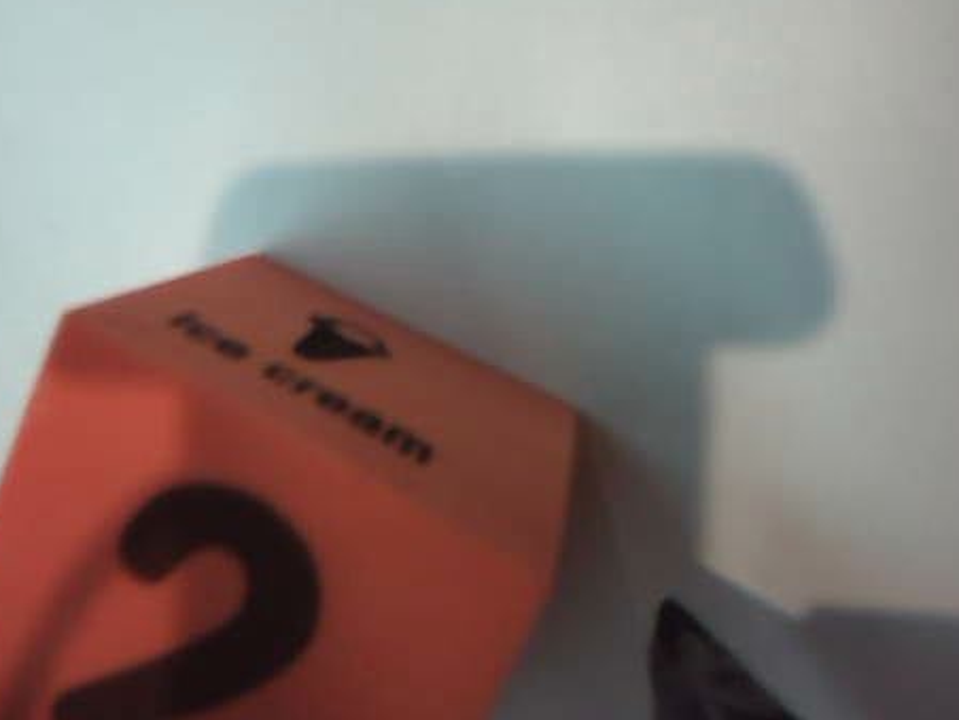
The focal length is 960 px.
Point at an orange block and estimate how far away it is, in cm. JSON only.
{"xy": [272, 532], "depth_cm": 8.6}
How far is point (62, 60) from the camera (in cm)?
14.7
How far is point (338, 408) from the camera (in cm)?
9.5
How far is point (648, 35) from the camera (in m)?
0.126
